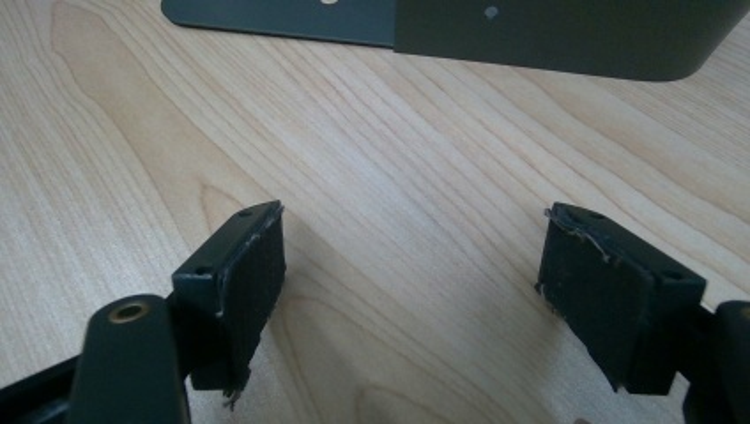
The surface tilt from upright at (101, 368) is 48 deg.
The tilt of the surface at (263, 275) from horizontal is 89 deg.
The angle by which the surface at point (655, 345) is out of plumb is 50 deg.
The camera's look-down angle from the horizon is 61 deg.
